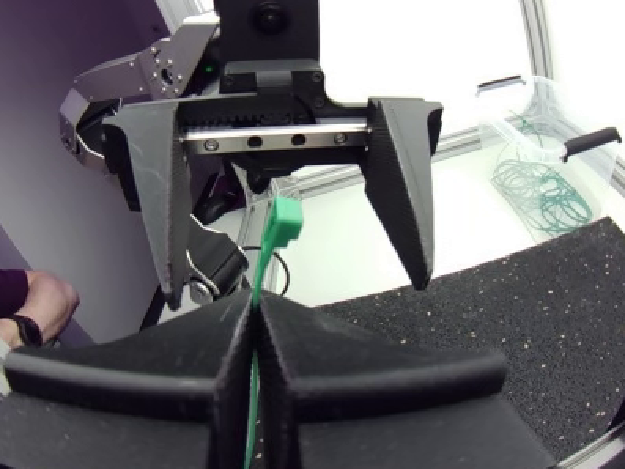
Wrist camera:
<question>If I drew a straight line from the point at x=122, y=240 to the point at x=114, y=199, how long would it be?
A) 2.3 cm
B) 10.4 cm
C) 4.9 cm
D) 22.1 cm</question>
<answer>D</answer>
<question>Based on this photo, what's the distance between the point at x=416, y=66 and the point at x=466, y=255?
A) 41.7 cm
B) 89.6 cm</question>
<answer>A</answer>
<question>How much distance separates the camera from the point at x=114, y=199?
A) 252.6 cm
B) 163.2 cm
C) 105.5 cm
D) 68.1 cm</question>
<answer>B</answer>
